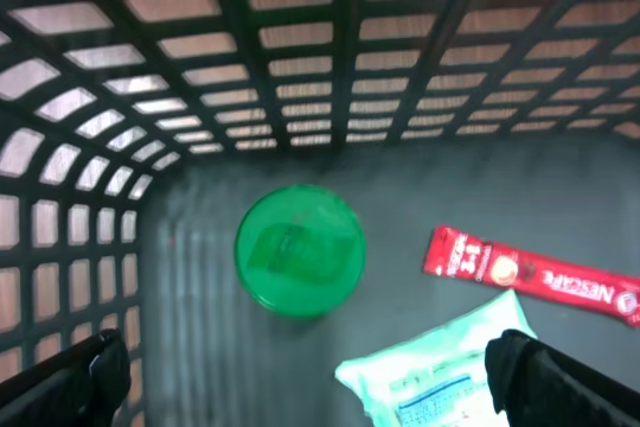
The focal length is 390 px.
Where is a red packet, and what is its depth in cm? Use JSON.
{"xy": [469, 259], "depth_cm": 25.7}
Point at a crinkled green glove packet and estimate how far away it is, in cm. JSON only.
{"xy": [416, 383], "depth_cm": 23.9}
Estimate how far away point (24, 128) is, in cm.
16.0
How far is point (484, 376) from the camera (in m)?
0.232
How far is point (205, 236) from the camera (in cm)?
27.5
